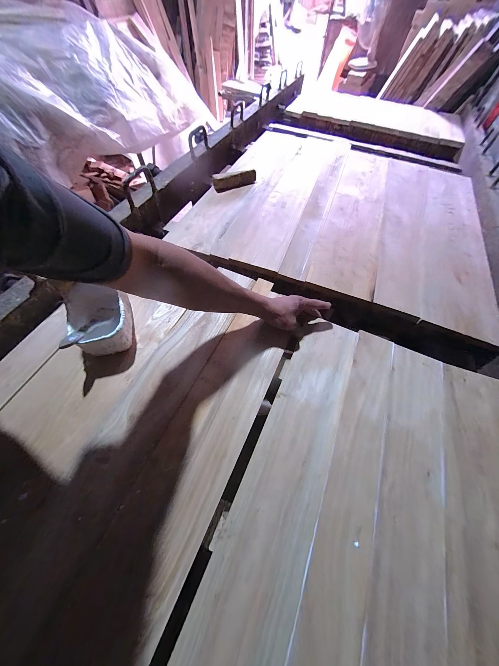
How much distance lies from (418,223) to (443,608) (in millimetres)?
918

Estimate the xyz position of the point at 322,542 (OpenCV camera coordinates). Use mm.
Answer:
(111, 320, 327)

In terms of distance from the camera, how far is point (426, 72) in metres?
1.613

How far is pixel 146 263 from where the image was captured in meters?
0.289

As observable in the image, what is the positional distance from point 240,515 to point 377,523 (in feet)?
0.698

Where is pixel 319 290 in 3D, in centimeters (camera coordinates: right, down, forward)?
(18.8, -11.3, 57.5)

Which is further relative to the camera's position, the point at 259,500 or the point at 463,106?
the point at 463,106

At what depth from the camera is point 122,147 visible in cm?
128.9

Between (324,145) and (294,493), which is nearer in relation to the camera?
(294,493)

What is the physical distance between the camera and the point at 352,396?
0.435 m

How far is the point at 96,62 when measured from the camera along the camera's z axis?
114.3 centimetres

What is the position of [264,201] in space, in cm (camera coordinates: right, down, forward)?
(5.2, -47.3, 77.1)

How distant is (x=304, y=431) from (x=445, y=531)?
246 millimetres

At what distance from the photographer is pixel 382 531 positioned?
330mm

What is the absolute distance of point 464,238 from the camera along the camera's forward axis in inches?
27.85

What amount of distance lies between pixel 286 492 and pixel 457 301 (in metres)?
0.629

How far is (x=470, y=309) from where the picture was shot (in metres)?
0.550

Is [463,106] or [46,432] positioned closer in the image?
[46,432]

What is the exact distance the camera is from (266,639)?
278 mm

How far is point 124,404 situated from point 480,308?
866mm

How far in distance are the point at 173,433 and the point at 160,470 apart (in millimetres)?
59

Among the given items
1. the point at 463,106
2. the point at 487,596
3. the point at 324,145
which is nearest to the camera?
the point at 487,596

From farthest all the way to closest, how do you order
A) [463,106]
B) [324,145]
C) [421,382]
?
[463,106]
[324,145]
[421,382]
